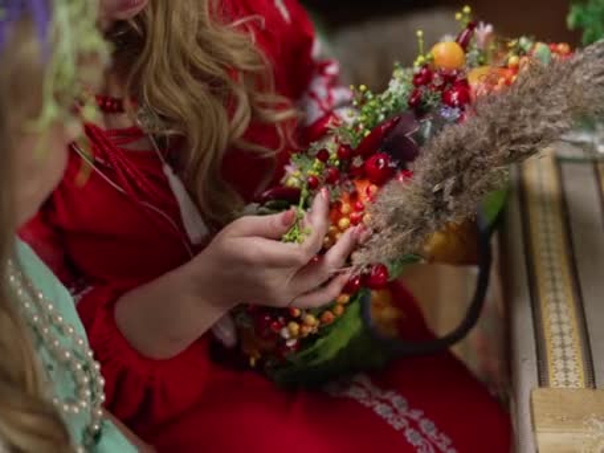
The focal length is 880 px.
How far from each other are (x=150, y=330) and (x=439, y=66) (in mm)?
321

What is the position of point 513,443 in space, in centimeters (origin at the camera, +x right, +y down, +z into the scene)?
(20, 20, 82)

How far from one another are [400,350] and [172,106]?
33 centimetres

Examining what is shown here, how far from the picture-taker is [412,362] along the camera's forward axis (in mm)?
903

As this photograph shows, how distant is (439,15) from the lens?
65.7 inches

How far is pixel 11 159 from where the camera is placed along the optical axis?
45 cm

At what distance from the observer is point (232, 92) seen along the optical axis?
2.58ft

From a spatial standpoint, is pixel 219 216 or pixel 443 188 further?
pixel 219 216

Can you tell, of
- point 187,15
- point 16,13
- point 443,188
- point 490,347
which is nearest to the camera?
point 16,13

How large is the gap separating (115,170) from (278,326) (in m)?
0.20

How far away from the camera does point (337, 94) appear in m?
0.95

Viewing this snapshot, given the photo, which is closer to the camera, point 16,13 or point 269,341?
point 16,13

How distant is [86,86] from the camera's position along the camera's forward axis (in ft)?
1.80

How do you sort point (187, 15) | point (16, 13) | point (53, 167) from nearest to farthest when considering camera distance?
point (16, 13)
point (53, 167)
point (187, 15)

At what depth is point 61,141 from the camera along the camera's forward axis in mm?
492

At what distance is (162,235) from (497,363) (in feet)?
1.52

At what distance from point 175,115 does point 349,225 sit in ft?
0.64

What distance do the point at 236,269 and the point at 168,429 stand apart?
226mm

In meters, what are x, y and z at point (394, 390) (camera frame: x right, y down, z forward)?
(0.09, 0.16, 0.87)

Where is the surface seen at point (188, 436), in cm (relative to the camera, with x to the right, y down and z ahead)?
(-10, 19, 81)

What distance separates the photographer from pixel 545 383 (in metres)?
0.70

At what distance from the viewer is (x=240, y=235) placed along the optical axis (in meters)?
0.66

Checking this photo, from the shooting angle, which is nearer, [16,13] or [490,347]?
[16,13]
